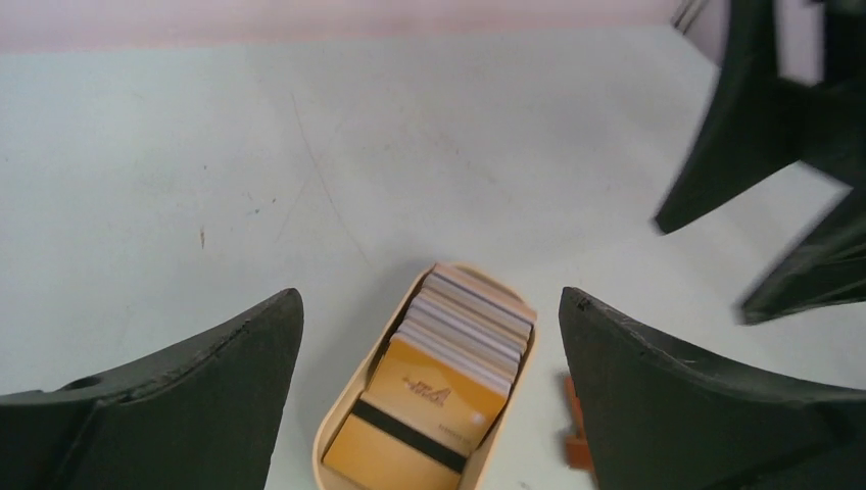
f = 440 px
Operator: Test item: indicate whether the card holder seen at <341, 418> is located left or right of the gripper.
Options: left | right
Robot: left
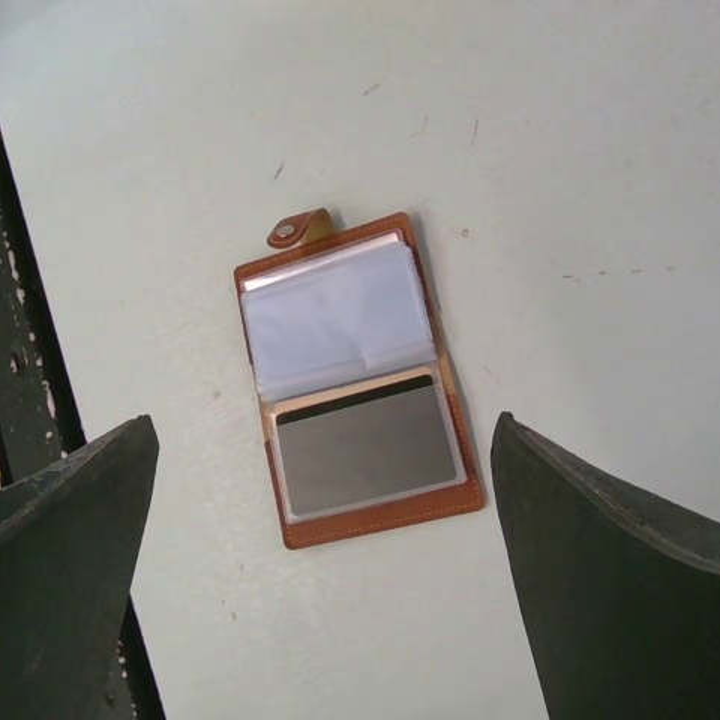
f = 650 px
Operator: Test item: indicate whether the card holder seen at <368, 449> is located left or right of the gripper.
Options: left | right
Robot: right
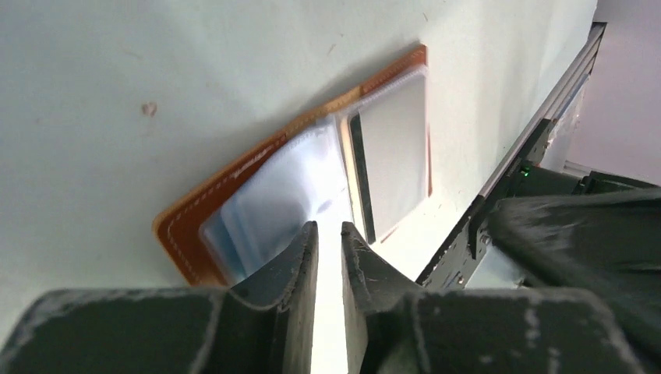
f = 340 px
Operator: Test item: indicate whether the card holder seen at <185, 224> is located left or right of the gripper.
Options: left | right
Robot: left
